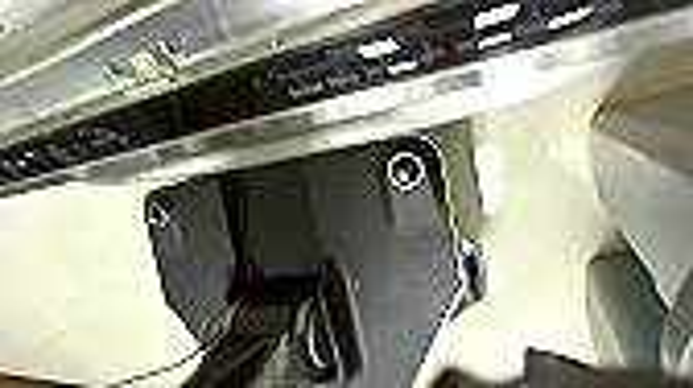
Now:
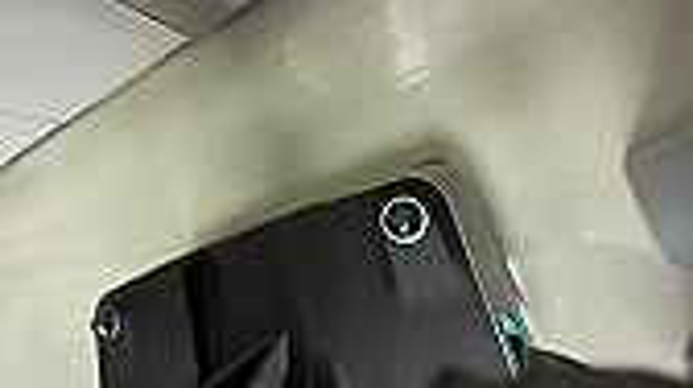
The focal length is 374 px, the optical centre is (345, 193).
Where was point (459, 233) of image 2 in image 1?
[445, 186]
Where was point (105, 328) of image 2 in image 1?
[154, 218]
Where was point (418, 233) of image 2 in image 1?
[415, 182]
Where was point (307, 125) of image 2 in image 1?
hidden
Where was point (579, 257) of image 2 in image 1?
[535, 191]
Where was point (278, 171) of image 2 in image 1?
hidden
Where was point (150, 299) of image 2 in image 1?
[192, 201]
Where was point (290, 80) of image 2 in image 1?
out of view
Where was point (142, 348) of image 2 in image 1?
[188, 237]
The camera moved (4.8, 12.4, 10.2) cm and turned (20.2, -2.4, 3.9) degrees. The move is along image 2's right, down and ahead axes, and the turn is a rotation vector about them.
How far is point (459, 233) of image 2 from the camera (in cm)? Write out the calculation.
Same point in image 1: (445, 186)
Lens distortion: small
Corrected for the turn = (445, 186) rotated by (-20.2, 2.4, -3.9) degrees = (472, 315)
Shift in y = 315 − 233 = 82 px
Pixels from centre = 315 − 193 = 122 px
Depth = (focal length × move down − pixels from centre × move ahead) ÷ shift = (374 × 12.4 − 122 × 10.2) ÷ 82 = (4637.6 − 1244.4) ÷ 82 = 3393.2 ÷ 82 = 41.4 cm
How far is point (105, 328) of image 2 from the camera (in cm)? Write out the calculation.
Same point in image 1: (154, 218)
Lens distortion: small
Corrected for the turn = (154, 218) rotated by (-20.2, 2.4, -3.9) degrees = (163, 372)
Shift in x = 163 − 105 = 58 px
Pixels from centre = 163 − 345 = -182 px
Depth = (focal length × move right − pixels from centre × move ahead) ÷ shift = (374 × 4.8 − (-182) × 10.2) ÷ 58 = (1795.2 − (-1856.4)) ÷ 58 = 3651.6 ÷ 58 = 63.0 cm
